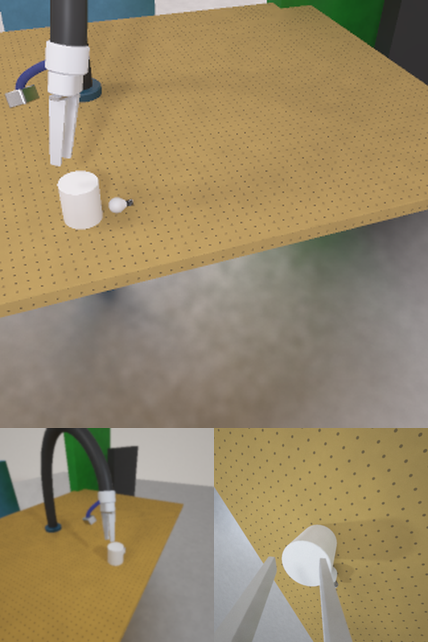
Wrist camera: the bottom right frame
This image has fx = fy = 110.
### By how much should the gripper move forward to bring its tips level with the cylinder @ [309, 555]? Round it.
About 3 cm

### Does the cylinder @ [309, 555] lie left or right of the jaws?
Right

